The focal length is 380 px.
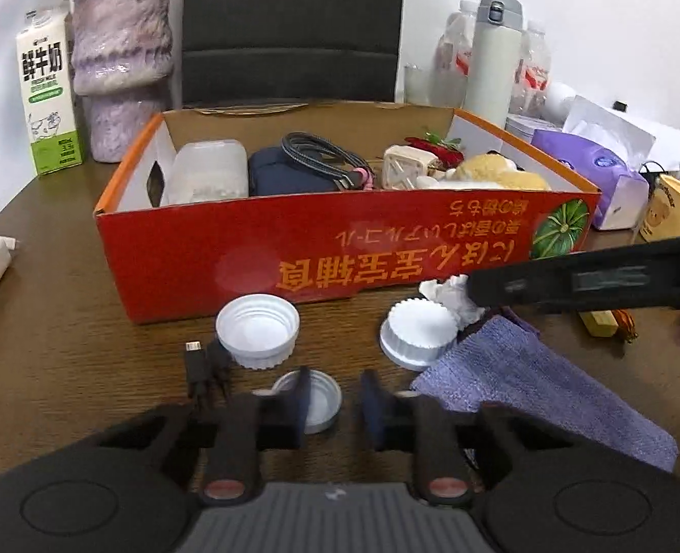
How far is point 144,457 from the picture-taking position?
0.208 feet

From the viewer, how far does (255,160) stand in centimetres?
32.6

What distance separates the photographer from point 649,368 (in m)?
0.185

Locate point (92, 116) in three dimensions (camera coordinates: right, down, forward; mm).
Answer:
(-303, -199, 366)

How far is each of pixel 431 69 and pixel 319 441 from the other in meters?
0.555

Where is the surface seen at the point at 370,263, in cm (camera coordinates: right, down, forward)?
(1.7, -0.7, 20.8)

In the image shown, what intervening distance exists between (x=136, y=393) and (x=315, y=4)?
414 millimetres

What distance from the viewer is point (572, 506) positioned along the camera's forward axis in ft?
0.152

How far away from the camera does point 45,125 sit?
1.148 feet

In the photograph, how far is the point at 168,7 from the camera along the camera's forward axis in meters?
0.336

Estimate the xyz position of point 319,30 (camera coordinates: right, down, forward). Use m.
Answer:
(-0.022, -0.278, 0.367)

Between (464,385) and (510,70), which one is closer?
(464,385)

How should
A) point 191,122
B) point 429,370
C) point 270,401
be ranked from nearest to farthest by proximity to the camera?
point 270,401, point 429,370, point 191,122

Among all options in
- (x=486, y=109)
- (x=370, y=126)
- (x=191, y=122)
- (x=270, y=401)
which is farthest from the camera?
(x=486, y=109)

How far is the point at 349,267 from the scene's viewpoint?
8.09 inches

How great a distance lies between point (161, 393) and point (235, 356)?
0.041m

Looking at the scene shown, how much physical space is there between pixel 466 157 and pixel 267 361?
321 millimetres

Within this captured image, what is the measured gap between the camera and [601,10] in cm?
46.2

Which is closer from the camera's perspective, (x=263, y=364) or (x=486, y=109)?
(x=263, y=364)

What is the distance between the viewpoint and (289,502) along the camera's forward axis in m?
0.055

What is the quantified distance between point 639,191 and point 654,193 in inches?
1.34

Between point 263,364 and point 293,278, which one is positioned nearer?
point 263,364

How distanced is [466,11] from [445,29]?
46mm
